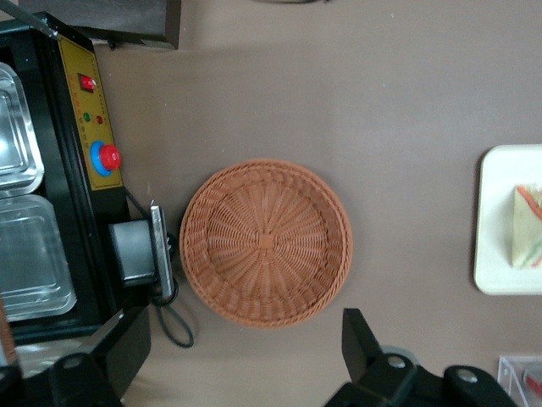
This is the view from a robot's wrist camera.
How far is the sandwich @ x=527, y=227 from where the picture was taken?
58.0 cm
Work out how far the tray @ x=501, y=222 is from the camera's viewpoint.
58.3 cm
Along the viewing direction, how far away is pixel x=300, y=296?
59.3 cm
